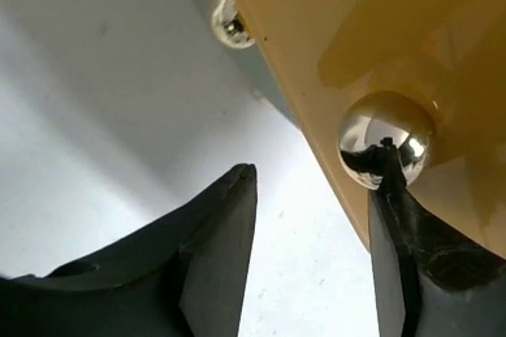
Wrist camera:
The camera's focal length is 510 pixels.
- What's the distance from the claw tips to the brass knob seen at x=383, y=121? Roughly is fine. Tell me briefly.
- Measured at the fingertips, my distance to the brass knob seen at x=383, y=121 is 4 cm.
